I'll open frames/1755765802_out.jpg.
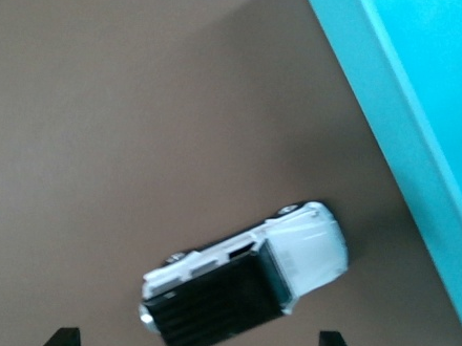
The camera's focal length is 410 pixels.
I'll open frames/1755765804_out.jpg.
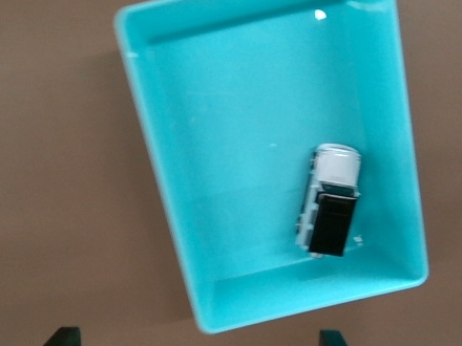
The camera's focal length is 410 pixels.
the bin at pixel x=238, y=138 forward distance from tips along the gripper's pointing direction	33 cm
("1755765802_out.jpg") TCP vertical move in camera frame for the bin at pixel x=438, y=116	up
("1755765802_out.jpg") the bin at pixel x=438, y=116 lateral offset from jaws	14 cm to the right
